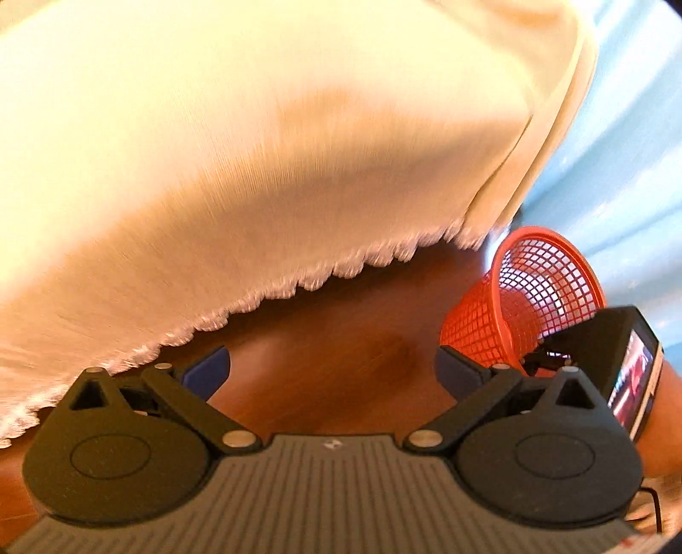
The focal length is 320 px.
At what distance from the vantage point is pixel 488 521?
0.124 ft

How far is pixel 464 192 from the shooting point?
430mm

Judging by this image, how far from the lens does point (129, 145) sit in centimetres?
17.6

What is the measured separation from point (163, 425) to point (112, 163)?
0.642ft

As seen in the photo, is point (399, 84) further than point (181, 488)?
Yes

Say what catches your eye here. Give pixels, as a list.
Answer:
- basket (529, 298)

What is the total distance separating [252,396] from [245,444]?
453 millimetres

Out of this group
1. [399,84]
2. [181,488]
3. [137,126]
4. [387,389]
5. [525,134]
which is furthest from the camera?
[387,389]

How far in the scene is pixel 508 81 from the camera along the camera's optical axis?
0.947 feet

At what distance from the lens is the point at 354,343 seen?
537mm

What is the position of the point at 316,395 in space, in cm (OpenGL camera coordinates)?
(-3.2, -18.9, -49.7)

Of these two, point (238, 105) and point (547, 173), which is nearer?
point (238, 105)

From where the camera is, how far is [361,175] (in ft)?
0.945

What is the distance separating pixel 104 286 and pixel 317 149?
213mm

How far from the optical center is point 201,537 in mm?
35

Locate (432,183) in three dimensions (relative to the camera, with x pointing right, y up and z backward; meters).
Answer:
(0.115, 0.113, -0.366)

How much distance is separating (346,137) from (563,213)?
1.665ft

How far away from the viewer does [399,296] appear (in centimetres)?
56.9
